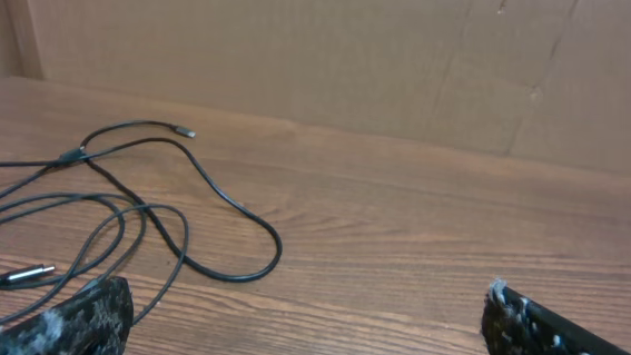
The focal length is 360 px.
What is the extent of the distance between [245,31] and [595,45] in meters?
0.51

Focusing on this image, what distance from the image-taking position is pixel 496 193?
1.639 ft

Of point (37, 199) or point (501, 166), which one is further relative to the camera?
point (501, 166)

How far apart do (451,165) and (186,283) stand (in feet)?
1.38

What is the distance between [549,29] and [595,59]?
0.09m

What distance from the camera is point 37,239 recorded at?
0.31 m

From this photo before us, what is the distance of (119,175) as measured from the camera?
0.41 metres

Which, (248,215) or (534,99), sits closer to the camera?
(248,215)

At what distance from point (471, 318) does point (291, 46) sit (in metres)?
0.43

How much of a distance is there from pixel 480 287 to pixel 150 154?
0.41 metres

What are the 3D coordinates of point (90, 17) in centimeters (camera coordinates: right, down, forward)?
(-34.5, -24.6, 54.4)

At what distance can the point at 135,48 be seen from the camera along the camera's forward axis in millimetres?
565

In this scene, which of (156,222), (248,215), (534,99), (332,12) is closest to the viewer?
(156,222)

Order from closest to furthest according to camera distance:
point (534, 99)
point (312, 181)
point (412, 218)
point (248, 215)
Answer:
1. point (248, 215)
2. point (412, 218)
3. point (312, 181)
4. point (534, 99)

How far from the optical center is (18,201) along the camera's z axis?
1.148 ft

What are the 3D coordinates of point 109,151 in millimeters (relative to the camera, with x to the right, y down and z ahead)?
(-257, -32, 446)

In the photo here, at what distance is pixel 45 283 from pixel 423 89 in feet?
1.72

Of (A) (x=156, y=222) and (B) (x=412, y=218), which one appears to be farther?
(B) (x=412, y=218)

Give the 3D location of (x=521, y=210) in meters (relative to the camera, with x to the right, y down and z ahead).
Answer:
(0.267, 0.043, 0.468)

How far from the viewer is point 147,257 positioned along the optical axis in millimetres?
314

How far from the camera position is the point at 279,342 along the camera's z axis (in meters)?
0.27

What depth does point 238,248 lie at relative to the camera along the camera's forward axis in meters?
0.34

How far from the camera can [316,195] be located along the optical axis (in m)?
0.43
